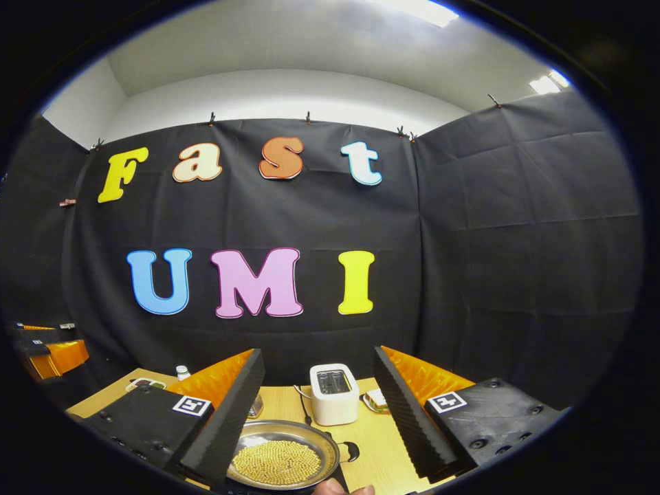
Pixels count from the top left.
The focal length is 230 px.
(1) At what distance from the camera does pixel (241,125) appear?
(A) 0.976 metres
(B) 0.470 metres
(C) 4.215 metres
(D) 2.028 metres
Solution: A
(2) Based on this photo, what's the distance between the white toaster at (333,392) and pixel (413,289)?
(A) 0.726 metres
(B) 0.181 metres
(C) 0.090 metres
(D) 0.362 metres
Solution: A
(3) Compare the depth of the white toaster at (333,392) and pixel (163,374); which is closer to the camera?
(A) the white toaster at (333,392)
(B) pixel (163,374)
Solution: A
